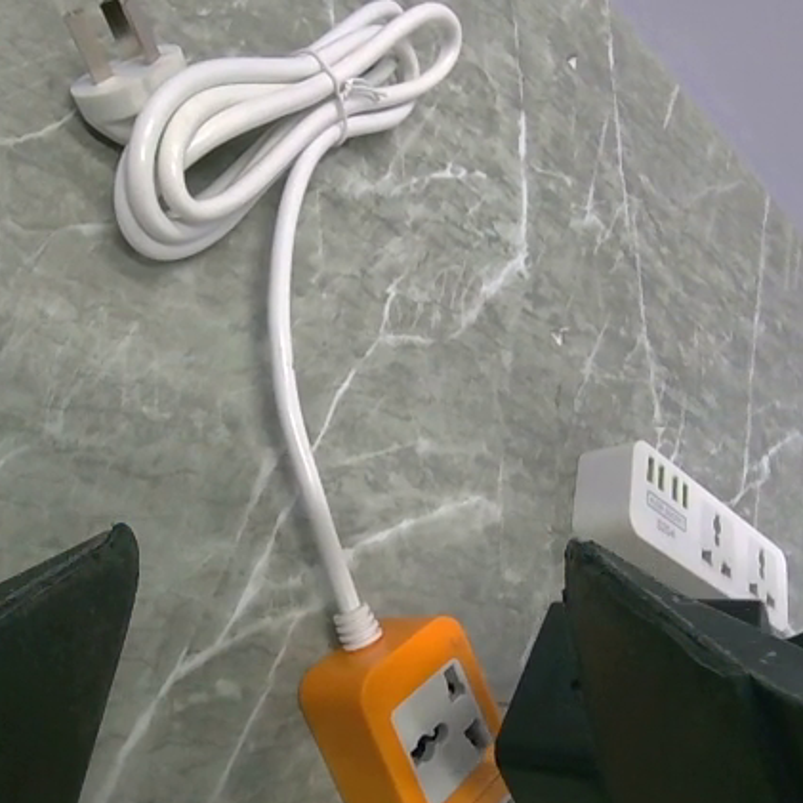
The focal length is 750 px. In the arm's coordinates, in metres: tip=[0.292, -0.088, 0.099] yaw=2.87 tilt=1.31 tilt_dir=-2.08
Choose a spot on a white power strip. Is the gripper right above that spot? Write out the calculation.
White power strip: pixel (639, 506)
Spot straight below the gripper: (153, 599)
Error right in the picture ≈ 0.206 m
Error up in the picture ≈ 0.062 m
Picture right, in the arm's axes = (cos(yaw), sin(yaw)) = (cos(2.87), sin(2.87)) = (-0.963, 0.268)
Picture up, in the arm's axes = (-sin(yaw), cos(yaw)) = (-0.268, -0.963)
Move = error right · picture right + error up · picture up = 0.206 · (-0.963, 0.268) + 0.062 · (-0.268, -0.963) = (-0.215, -0.004) m
Target = tip + move = (0.292, -0.088) + (-0.215, -0.004) = (0.077, -0.092) m
Length of the move = √((-0.215)² + (-0.004)²) = 0.215 m
Lined up (within 0.02 m)? 0.215 ≥ 0.02, so no
